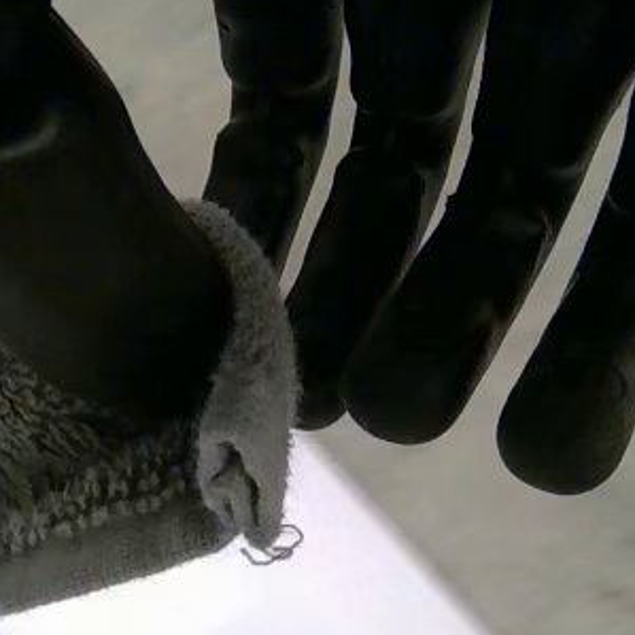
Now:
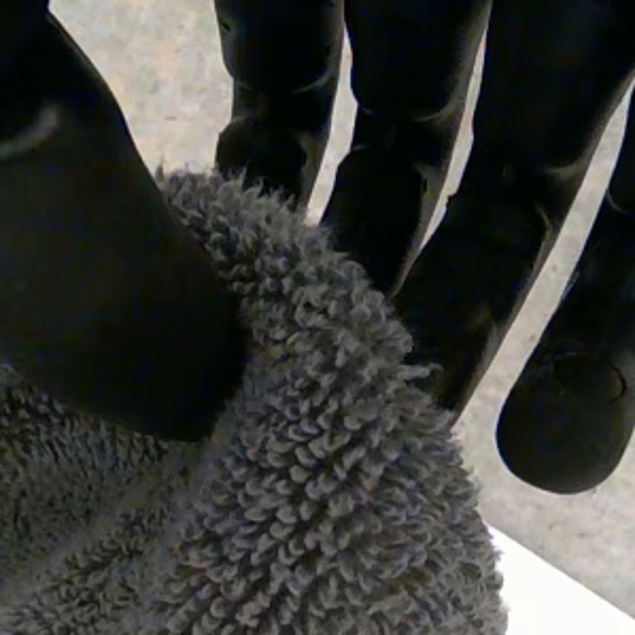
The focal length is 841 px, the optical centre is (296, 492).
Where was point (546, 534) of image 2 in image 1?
[371, 479]
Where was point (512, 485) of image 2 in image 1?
[353, 431]
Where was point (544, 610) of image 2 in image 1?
[344, 544]
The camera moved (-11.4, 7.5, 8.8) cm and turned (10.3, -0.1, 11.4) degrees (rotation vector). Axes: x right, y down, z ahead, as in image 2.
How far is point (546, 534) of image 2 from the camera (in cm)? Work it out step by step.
In image 1: (371, 479)
Lens distortion: small
With the camera's turn undone = (371, 479) rotated by (-10.3, 0.1, -11.4) degrees = (384, 615)
Parallax in x = 384 - 546 = -162 px
Pixels from centre = 384 - 296 = 88 px
Depth = (focal length * move right - pixels from centre * move ahead) / parallax = (841 * (-11.4) - 88 * 8.8) / (-162) = (-9587.4 - 774.4) / (-162) = -10361.8 / (-162) = 64.0 cm
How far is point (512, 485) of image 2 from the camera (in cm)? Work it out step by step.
In image 1: (353, 431)
Lens distortion: small
With the camera's turn undone = (353, 431) rotated by (-10.3, 0.1, -11.4) degrees = (356, 571)
Parallax in x = 356 - 512 = -156 px
Pixels from centre = 356 - 296 = 60 px
Depth = (focal length * move right - pixels from centre * move ahead) / parallax = (841 * (-11.4) - 60 * 8.8) / (-156) = (-9587.4 - 528) / (-156) = -10115.4 / (-156) = 64.8 cm
